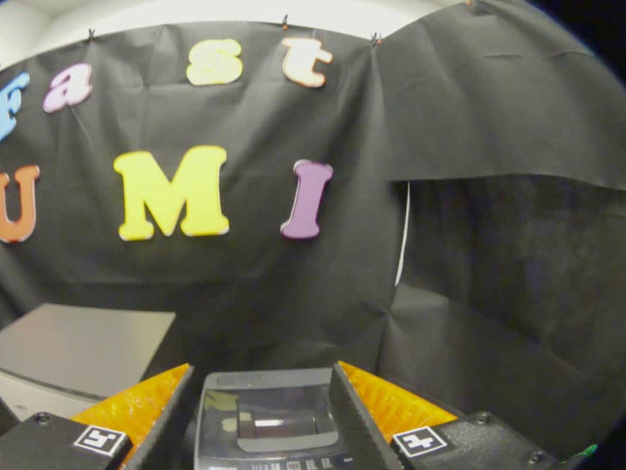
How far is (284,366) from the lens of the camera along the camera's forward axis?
891mm

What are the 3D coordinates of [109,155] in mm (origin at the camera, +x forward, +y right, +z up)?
(625, -568, 283)

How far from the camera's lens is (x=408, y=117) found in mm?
783

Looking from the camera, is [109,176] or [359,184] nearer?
[109,176]

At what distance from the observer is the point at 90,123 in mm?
579

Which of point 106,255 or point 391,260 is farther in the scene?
point 391,260

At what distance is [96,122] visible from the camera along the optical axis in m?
0.585

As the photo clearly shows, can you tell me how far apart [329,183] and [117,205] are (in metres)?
0.637

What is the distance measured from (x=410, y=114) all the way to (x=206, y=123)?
2.008ft

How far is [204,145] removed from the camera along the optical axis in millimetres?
705

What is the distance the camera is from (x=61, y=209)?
0.610 metres

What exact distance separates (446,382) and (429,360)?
4.30 inches

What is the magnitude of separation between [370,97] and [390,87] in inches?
3.68

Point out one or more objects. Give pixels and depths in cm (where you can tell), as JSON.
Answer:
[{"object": "grey box-like cabinet", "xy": [74, 352], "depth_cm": 27.4}, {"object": "small grey top-loading washing machine", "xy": [271, 448]}]

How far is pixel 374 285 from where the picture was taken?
94.0 centimetres

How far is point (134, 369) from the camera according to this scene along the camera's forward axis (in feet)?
0.948

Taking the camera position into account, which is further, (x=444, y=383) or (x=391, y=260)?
(x=391, y=260)

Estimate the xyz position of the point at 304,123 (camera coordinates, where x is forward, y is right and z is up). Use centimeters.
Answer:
(77.9, -1.5, 38.1)
